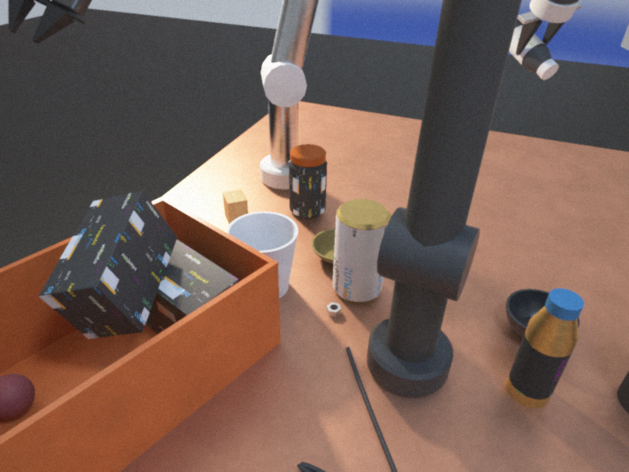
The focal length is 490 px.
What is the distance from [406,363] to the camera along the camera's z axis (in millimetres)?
508

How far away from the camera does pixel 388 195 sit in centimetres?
86.0

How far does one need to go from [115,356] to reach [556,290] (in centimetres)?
46.9

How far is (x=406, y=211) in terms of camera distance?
17.46 inches

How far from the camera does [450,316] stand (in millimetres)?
615

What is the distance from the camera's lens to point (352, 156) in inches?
38.75

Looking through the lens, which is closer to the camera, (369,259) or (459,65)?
(459,65)

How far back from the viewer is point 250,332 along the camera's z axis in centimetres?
51.7

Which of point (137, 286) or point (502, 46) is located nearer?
point (502, 46)

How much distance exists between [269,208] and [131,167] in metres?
1.810

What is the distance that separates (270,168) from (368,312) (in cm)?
35.7

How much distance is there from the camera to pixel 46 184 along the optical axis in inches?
88.37

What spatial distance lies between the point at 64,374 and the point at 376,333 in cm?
34.3

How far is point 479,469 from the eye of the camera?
451 millimetres

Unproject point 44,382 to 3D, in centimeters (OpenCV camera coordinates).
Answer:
(-28.8, 15.6, 51.8)

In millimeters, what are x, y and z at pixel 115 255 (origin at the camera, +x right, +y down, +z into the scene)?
(-179, 17, 437)

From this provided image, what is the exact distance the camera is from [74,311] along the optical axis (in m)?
0.438

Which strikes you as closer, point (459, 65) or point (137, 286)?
point (459, 65)

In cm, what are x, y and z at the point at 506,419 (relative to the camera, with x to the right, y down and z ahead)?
(19.6, 18.7, 49.5)

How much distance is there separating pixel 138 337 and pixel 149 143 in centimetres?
225.3

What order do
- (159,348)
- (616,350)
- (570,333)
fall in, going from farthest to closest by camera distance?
(616,350) → (570,333) → (159,348)

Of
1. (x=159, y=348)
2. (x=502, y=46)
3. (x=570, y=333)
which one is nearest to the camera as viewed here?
(x=502, y=46)

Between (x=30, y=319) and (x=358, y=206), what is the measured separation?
0.391 m
